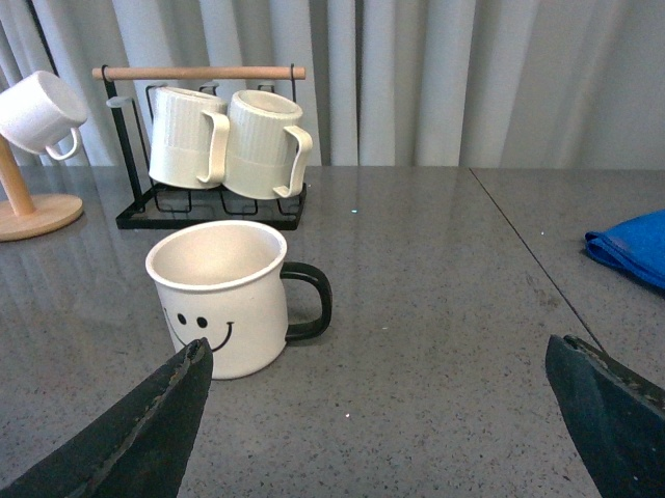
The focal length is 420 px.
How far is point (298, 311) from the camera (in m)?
0.37
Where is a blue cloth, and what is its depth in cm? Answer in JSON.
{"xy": [634, 246], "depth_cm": 41.0}
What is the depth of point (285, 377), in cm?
30.3
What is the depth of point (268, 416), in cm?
27.2
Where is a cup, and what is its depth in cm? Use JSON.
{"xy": [219, 293], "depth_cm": 25.4}
